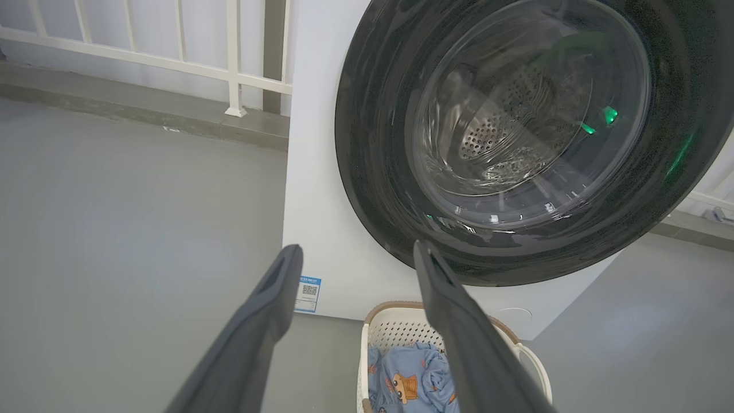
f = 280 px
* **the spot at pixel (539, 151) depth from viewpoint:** 0.420 m
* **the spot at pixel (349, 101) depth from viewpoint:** 0.303 m
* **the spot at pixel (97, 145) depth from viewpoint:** 0.816 m
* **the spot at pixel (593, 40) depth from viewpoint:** 0.306 m
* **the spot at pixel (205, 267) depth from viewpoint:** 0.600 m
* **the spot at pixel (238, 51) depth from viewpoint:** 0.900 m
